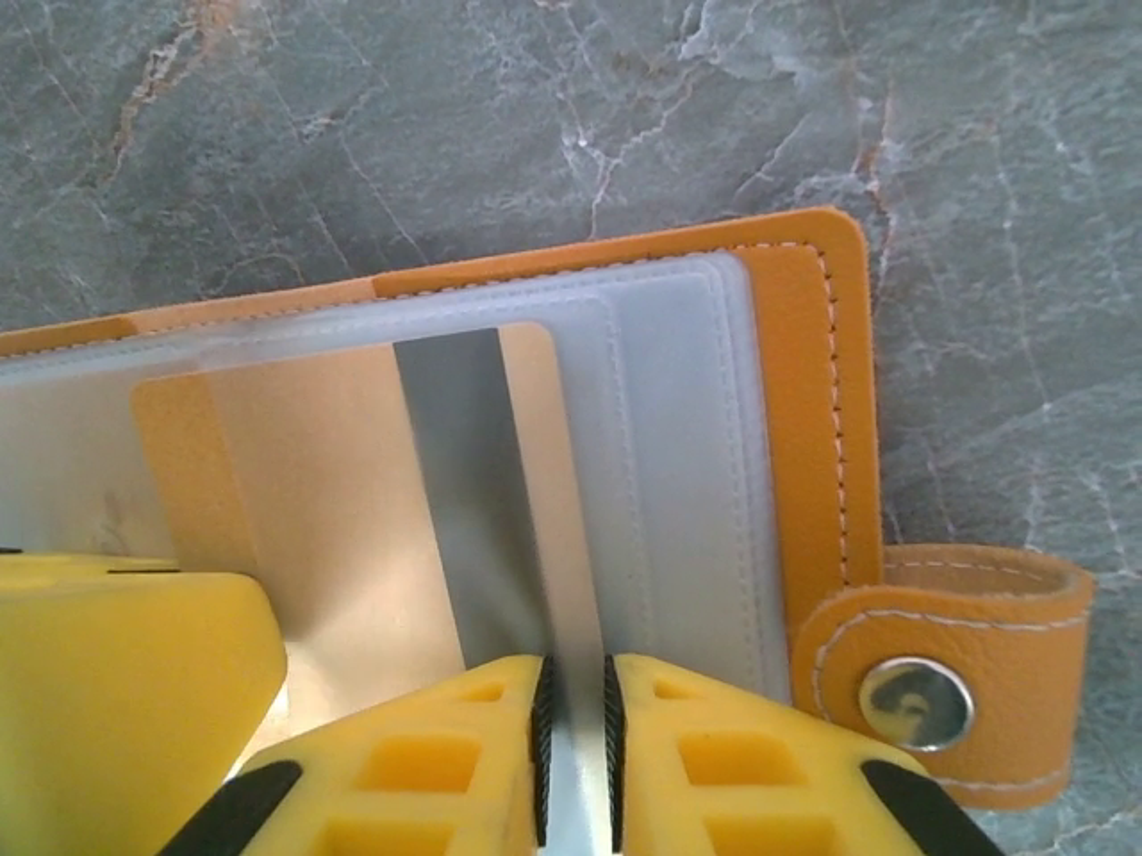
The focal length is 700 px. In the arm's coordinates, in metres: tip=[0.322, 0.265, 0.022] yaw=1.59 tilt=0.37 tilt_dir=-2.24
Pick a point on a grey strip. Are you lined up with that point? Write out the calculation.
Grey strip: pixel (446, 484)
Going straight down, the gripper lands at: (581, 684)
Gap right in the image ~ -0.016 m
Gap up in the image ~ 0.028 m
Image right, in the arm's axes = (cos(yaw), sin(yaw)) = (cos(1.59), sin(1.59)) = (-0.019, 1.000)
Image up, in the arm's axes = (-sin(yaw), cos(yaw)) = (-1.000, -0.019)
Move = gap right * image right + gap up * image up = -0.016 * (-0.019, 1.000) + 0.028 * (-1.000, -0.019) = (-0.028, -0.017) m
Target = tip + move = (0.322, 0.265) + (-0.028, -0.017) = (0.294, 0.248) m
Distance to move = sqrt((-0.028)**2 + (-0.017)**2) = 0.033 m
Lined up (within 0.02 m)? 0.033 >= 0.02, so no
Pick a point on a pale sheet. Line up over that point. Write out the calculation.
Pale sheet: pixel (543, 500)
Going straight down, the gripper lands at: (581, 684)
Gap right in the image ~ -0.003 m
Gap up in the image ~ 0.027 m
Image right, in the arm's axes = (cos(yaw), sin(yaw)) = (cos(1.59), sin(1.59)) = (-0.019, 1.000)
Image up, in the arm's axes = (-sin(yaw), cos(yaw)) = (-1.000, -0.019)
Move = gap right * image right + gap up * image up = -0.003 * (-0.019, 1.000) + 0.027 * (-1.000, -0.019) = (-0.027, -0.004) m
Target = tip + move = (0.322, 0.265) + (-0.027, -0.004) = (0.295, 0.261) m
Distance to move = sqrt((-0.027)**2 + (-0.004)**2) = 0.027 m
Lined up already (within 0.02 m)? 0.027 >= 0.02, so no
